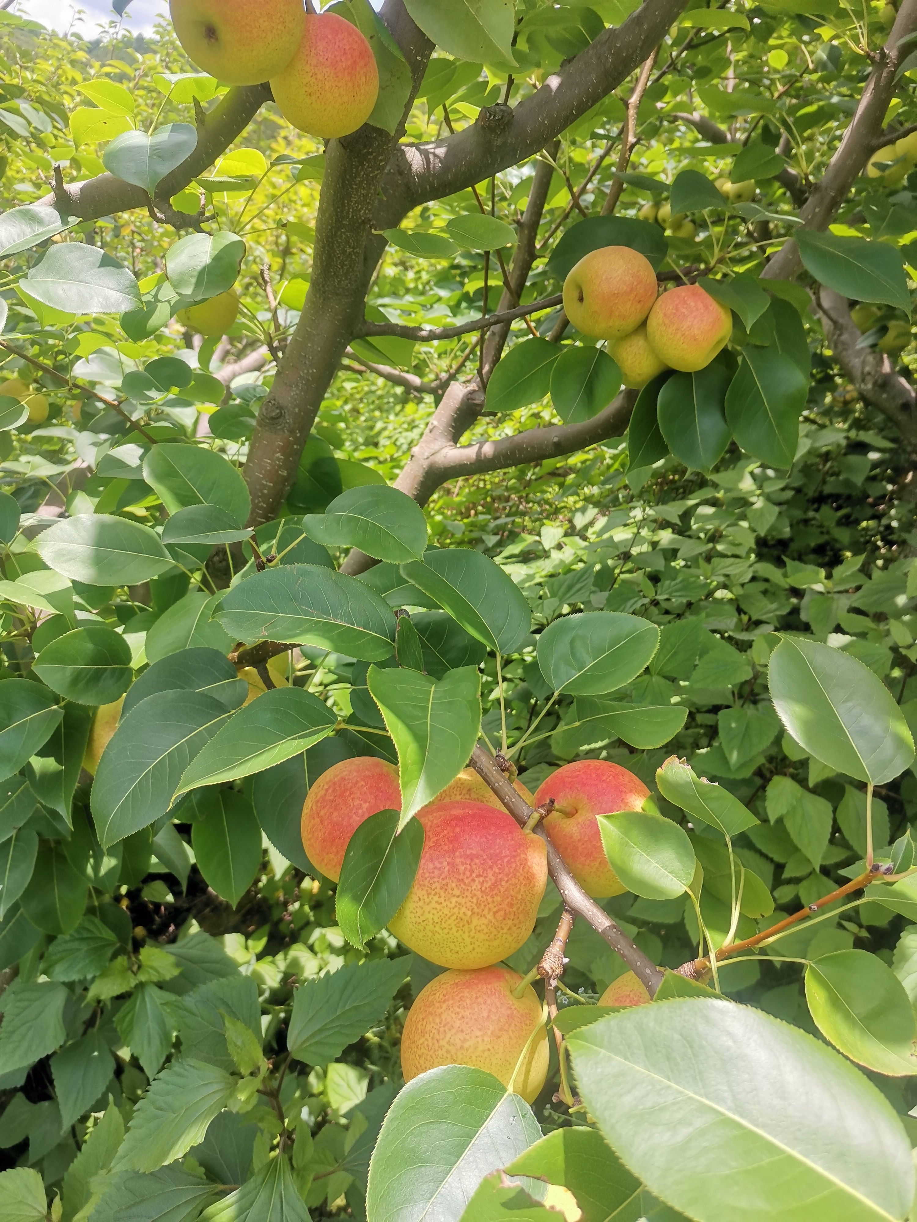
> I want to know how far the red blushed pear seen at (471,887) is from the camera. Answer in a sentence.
From the viewpoint of this photo, the red blushed pear seen at (471,887) is 33.6 cm away.
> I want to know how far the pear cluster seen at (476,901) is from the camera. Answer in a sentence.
From the viewpoint of this photo, the pear cluster seen at (476,901) is 33.6 cm away.
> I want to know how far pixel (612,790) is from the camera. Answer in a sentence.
From the viewpoint of this photo, pixel (612,790) is 38.3 cm away.
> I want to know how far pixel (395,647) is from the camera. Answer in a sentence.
From the viewpoint of this photo, pixel (395,647) is 39.6 cm away.
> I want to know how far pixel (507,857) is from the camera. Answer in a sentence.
From the viewpoint of this photo, pixel (507,857) is 34.2 cm away.
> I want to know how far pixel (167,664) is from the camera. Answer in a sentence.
From the viewpoint of this photo, pixel (167,664) is 41.9 cm away.
